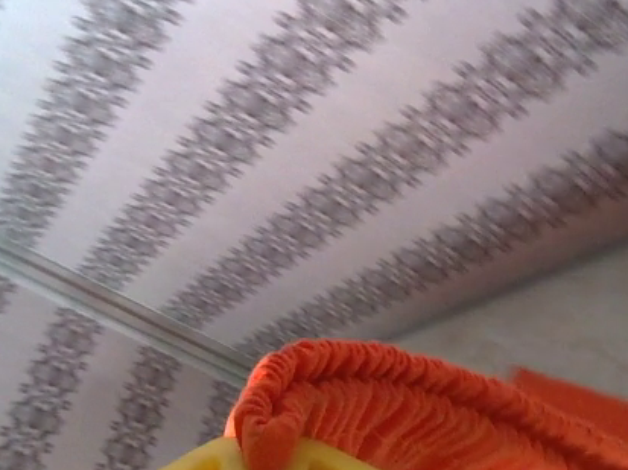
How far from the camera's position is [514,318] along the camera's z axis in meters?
0.641

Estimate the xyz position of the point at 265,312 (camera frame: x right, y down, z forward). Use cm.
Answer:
(-6.9, 10.8, 83.3)

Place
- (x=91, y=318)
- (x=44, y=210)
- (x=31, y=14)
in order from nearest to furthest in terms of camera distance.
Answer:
(x=31, y=14) → (x=44, y=210) → (x=91, y=318)

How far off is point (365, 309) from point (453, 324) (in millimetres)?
119

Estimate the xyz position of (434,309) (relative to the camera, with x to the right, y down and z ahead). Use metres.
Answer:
(0.144, 0.090, 0.740)

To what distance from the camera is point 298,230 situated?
67.8 cm

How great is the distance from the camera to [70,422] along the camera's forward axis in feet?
2.533

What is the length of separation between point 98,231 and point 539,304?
521mm

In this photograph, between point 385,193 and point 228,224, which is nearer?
point 385,193

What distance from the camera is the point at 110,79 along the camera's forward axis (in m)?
0.547

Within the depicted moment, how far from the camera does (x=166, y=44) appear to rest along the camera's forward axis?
508 millimetres

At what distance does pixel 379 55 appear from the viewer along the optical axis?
48.6 centimetres

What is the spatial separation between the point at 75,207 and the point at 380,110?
1.315 feet

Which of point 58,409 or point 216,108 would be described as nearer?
point 216,108

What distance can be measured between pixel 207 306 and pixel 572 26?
578 millimetres

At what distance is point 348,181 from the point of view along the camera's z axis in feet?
1.988

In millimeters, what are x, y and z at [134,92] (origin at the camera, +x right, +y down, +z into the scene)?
(-170, -135, 554)

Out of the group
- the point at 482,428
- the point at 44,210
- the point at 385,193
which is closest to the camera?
the point at 482,428

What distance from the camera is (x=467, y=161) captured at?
56.0 cm

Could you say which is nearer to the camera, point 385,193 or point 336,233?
point 385,193

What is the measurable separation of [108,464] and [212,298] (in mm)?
264

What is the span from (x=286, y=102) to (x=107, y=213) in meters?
0.300

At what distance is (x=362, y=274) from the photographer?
72.4cm
